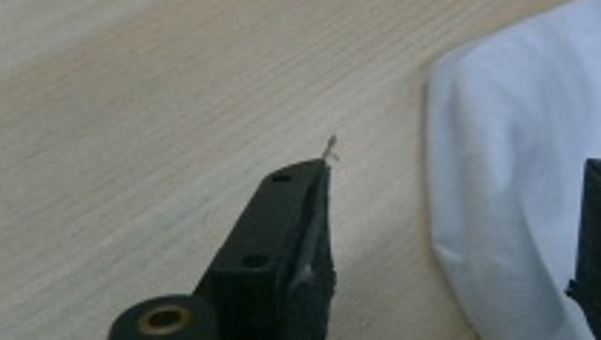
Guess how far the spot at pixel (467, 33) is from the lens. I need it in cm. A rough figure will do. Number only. 17
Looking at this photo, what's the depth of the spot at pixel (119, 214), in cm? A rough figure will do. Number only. 13
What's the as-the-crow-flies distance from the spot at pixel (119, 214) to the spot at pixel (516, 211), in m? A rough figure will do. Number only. 0.08
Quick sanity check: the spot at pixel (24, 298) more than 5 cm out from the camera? yes
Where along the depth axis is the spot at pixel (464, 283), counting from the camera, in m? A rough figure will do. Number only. 0.13
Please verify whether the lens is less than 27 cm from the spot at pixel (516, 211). yes
